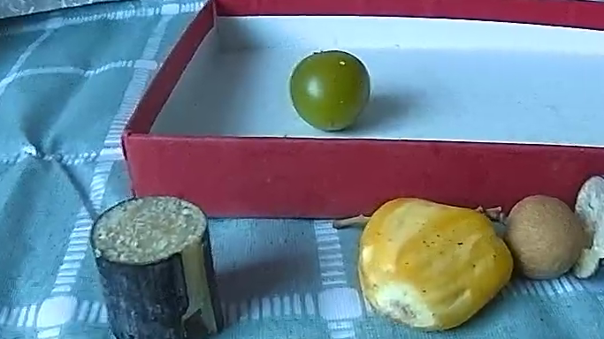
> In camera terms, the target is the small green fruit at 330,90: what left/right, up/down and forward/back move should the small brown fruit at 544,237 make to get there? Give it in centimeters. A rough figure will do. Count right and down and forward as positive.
[-7, -6, +7]
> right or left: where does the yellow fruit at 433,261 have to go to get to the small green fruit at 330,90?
left
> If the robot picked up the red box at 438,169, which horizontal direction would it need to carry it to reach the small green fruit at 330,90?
left
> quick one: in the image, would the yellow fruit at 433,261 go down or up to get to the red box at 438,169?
up
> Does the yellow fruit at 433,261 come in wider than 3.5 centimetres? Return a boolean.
true
